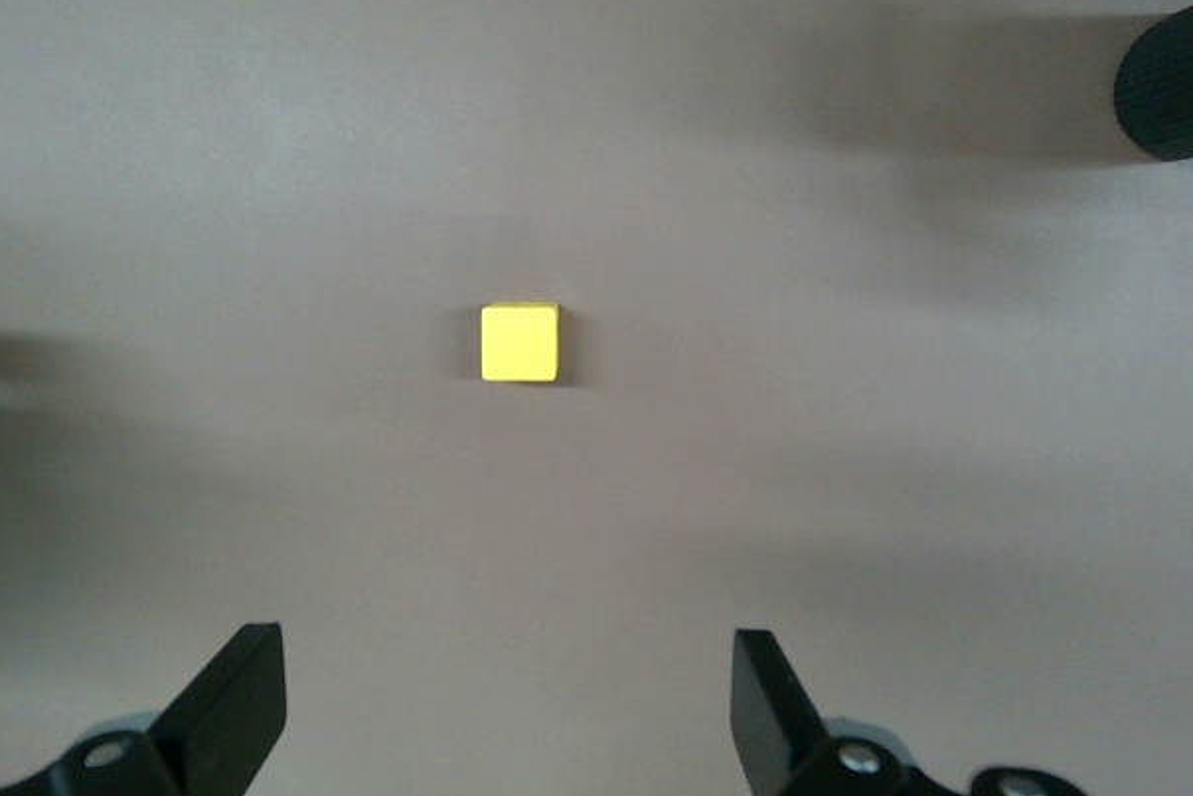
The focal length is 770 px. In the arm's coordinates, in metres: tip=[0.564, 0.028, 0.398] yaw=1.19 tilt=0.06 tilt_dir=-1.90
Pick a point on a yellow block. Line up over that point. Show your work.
Yellow block: pixel (518, 328)
Spot straight below the gripper: (581, 386)
Offset right in the picture ≈ -0.040 m
Offset up in the picture ≈ 0.046 m
Picture right, in the arm's axes = (cos(yaw), sin(yaw)) = (cos(1.19), sin(1.19)) = (0.372, 0.928)
Picture up, in the arm's axes = (-sin(yaw), cos(yaw)) = (-0.928, 0.372)
Move = offset right × picture right + offset up × picture up = -0.040 × (0.372, 0.928) + 0.046 × (-0.928, 0.372) = (-0.058, -0.020) m
New position = tip + move = (0.564, 0.028) + (-0.058, -0.020) = (0.506, 0.008) m
Distance to move = √((-0.058)² + (-0.020)²) = 0.061 m
Already lined up (within 0.02 m)? 0.061 ≥ 0.02, so no
